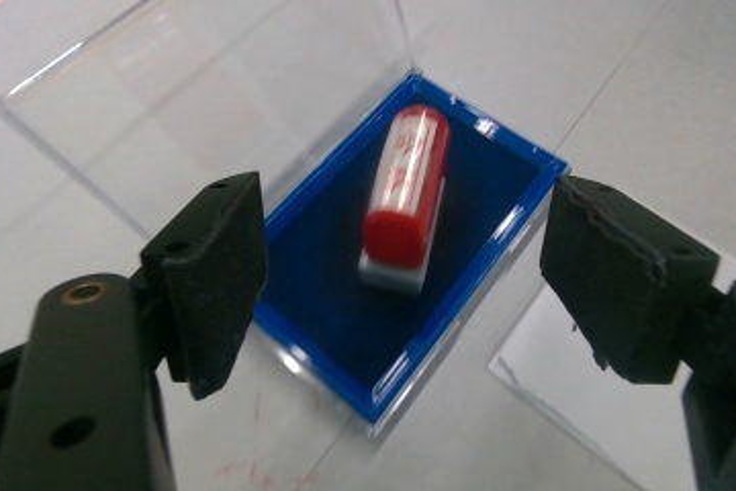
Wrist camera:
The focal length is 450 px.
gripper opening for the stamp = 2.2 centimeters
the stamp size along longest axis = 6.5 centimeters
